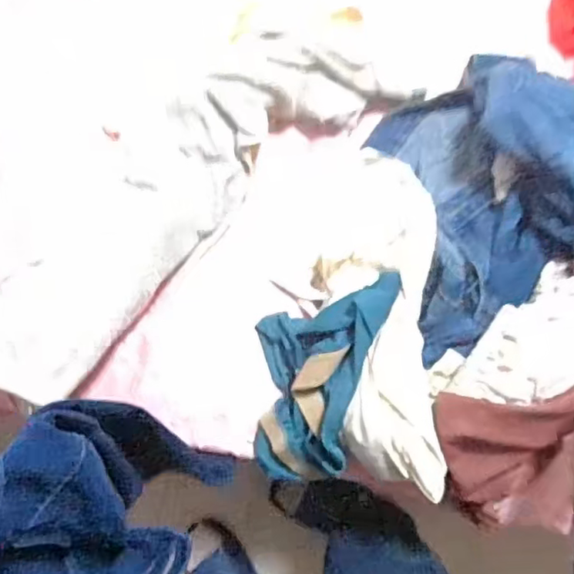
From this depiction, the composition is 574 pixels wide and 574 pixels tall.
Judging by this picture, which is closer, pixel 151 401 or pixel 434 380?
pixel 434 380

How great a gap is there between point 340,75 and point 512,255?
0.935ft

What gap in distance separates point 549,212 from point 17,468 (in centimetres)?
53.8

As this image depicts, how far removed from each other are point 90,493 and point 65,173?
42.6 cm

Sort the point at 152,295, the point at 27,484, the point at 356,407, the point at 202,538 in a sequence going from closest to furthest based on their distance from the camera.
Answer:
the point at 27,484
the point at 356,407
the point at 152,295
the point at 202,538

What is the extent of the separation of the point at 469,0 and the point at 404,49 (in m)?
0.107

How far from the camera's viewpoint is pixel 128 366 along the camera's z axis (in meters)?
0.744

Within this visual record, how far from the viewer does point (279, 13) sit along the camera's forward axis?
730 mm

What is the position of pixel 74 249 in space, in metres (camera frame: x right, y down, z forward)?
(-0.258, -0.045, 0.721)

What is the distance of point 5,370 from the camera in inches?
27.33

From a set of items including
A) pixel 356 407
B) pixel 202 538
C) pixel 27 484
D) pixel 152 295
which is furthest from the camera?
pixel 202 538

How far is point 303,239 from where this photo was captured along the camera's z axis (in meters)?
0.740

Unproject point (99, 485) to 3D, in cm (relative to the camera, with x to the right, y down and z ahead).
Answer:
(-14.9, 15.7, 46.9)

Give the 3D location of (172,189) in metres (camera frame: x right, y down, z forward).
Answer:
(-0.131, -0.112, 0.691)

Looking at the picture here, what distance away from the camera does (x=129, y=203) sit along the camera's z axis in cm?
70.5

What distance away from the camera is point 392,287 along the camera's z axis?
0.651m

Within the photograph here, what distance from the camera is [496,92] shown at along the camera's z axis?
632 millimetres

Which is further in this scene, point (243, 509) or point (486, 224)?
point (243, 509)

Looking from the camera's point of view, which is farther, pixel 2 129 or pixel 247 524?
pixel 247 524

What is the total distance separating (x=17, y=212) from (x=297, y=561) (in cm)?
85.1

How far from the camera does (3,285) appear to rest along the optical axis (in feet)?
2.430

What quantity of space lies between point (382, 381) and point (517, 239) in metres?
0.205

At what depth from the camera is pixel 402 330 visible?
2.124 ft
